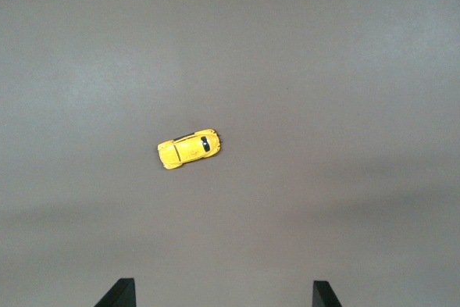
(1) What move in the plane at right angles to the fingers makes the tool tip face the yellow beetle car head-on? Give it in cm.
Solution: 6.2 cm to the left and 7.3 cm up.
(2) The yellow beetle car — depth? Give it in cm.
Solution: About 49.8 cm.
